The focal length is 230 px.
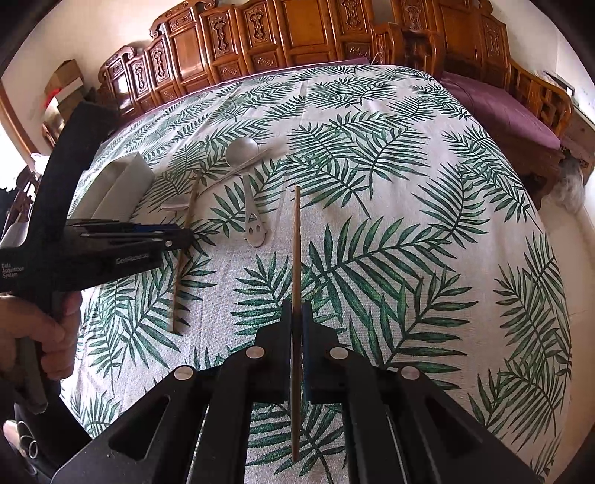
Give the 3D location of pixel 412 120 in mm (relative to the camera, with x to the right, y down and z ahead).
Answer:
(167, -186, 258)

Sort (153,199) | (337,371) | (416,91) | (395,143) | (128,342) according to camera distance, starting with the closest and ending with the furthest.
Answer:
1. (337,371)
2. (128,342)
3. (395,143)
4. (153,199)
5. (416,91)

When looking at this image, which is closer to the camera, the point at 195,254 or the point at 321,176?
the point at 195,254

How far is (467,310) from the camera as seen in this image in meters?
0.13

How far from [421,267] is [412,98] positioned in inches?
13.47

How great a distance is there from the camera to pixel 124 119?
1.22m

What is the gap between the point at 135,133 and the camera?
1.724ft

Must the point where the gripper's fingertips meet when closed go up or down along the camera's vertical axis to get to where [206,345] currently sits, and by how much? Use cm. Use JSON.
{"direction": "down", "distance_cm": 3.4}

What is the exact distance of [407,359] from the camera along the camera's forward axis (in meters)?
0.12

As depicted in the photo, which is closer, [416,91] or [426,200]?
[426,200]

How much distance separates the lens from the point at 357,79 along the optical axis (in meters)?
0.38

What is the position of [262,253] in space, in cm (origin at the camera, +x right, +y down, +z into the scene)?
(-2.7, 0.2, 18.6)

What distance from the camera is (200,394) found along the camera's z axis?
0.212 feet

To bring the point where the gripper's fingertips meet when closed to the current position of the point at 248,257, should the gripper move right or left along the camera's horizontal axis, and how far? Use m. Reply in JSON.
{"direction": "left", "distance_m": 0.041}

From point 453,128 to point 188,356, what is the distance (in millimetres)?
416

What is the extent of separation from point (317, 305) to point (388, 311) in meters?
0.05

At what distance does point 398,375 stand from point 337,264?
0.352 feet

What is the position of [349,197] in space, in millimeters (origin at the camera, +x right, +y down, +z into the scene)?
(48, -48, 200)

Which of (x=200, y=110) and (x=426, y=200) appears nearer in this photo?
(x=426, y=200)

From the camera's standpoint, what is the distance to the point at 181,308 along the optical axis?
173 mm

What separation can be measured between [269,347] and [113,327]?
0.21m

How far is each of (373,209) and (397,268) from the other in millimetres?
59

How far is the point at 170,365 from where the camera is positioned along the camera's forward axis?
147mm

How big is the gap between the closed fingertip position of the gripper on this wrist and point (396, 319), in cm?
6.7

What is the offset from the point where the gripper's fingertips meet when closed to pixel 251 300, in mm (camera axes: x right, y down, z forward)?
(-34, 0, 37)

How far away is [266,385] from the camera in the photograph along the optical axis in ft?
0.23

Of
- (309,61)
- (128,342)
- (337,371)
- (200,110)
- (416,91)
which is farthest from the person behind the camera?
(309,61)
